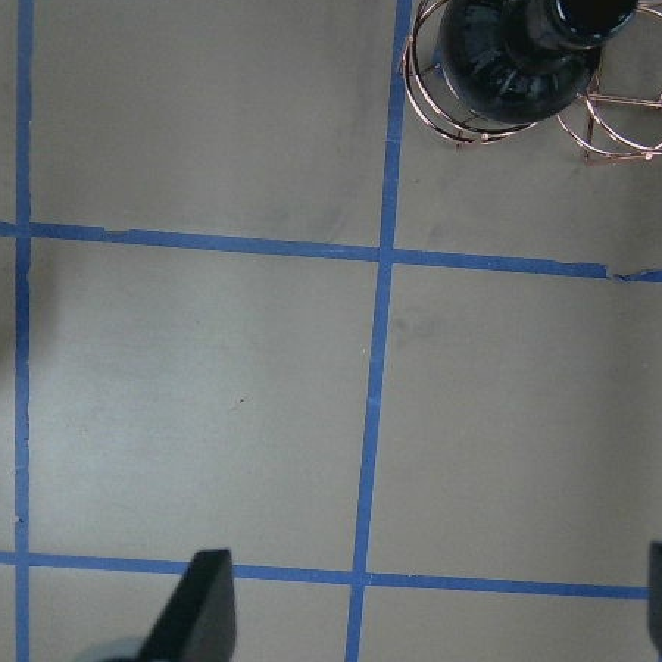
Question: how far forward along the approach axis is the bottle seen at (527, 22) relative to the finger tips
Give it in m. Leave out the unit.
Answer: 0.089

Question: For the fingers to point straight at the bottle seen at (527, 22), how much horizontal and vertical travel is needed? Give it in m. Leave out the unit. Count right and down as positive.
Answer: [0.037, -0.150]

